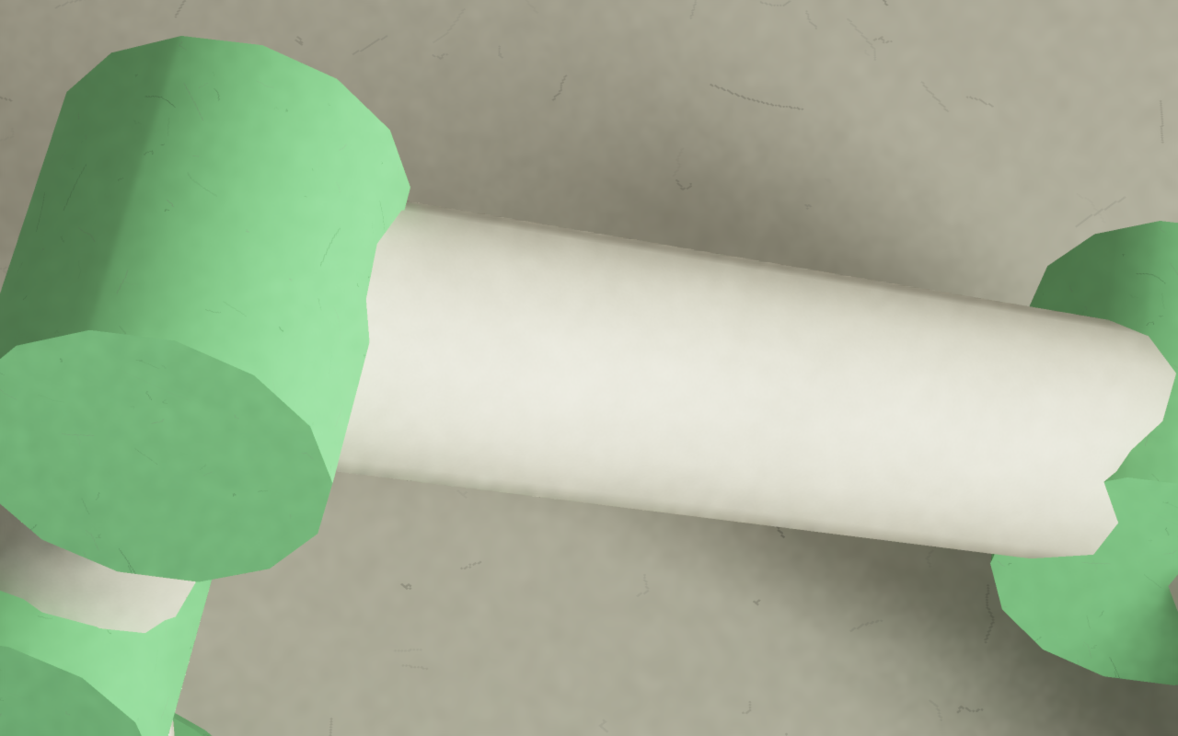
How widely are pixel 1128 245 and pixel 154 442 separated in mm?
375

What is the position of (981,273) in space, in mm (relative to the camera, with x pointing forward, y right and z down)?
(1654, 129, -31)

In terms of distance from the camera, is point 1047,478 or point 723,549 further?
point 723,549

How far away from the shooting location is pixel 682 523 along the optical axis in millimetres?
1583

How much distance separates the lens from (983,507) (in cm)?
140.6

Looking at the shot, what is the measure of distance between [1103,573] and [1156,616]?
0.02 meters

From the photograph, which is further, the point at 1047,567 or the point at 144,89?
the point at 1047,567

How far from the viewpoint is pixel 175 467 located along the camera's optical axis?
4.050 ft

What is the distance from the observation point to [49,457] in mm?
1240

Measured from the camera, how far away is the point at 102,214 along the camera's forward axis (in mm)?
1230

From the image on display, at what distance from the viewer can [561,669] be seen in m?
1.54

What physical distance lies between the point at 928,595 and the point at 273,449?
1.280ft

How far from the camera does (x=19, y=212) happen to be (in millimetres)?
1669

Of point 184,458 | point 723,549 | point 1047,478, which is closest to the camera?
point 184,458

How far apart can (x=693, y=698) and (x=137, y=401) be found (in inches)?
14.21

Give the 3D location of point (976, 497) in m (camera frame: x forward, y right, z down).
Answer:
(1.402, 0.108, 0.036)

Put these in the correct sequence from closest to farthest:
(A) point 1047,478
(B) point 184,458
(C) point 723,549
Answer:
(B) point 184,458
(A) point 1047,478
(C) point 723,549

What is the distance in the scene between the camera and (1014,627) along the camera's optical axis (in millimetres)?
1556

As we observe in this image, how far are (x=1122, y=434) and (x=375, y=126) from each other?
26.8 centimetres

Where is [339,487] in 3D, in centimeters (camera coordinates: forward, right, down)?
(159.2, -7.9, 3.8)

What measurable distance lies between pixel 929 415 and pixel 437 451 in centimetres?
15.9

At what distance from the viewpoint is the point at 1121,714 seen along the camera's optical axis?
153.4 centimetres

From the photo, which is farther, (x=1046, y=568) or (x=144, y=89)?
(x=1046, y=568)
